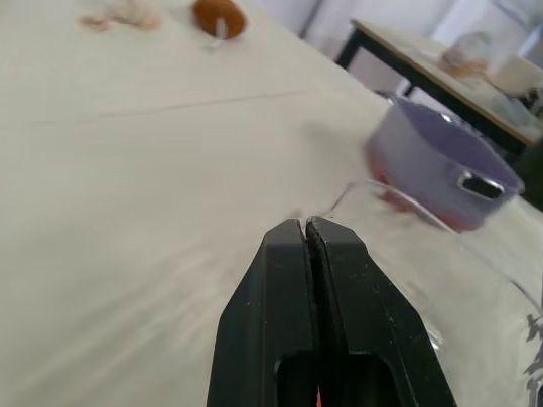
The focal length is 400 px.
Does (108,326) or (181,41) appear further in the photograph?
(181,41)

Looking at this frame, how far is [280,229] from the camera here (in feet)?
0.282

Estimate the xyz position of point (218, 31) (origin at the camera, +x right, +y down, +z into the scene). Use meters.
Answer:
(-0.075, -0.242, 0.553)

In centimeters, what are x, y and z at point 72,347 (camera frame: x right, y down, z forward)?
(-8.9, 6.4, 17.5)

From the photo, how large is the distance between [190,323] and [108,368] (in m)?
0.047

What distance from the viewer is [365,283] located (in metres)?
0.068

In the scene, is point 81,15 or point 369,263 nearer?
point 369,263

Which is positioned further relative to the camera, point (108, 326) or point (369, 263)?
point (108, 326)

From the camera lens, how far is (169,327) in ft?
0.671

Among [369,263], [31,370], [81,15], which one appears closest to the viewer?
[369,263]

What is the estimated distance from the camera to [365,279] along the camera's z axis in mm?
69

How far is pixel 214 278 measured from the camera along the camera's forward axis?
24.0cm

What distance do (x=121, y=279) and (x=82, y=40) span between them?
287 millimetres

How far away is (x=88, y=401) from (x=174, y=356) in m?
0.044

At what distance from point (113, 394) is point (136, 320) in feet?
0.125

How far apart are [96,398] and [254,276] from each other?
0.134 m

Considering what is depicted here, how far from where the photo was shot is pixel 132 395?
0.172 metres

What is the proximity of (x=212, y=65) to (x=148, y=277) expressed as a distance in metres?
0.337

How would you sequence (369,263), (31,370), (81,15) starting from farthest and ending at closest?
(81,15)
(31,370)
(369,263)

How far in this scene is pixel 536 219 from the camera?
65.8 centimetres

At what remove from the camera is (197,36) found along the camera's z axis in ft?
1.750

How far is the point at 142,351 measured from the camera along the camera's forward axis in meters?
0.189

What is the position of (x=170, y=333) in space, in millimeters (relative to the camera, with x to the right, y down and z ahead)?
(-52, 67, 203)
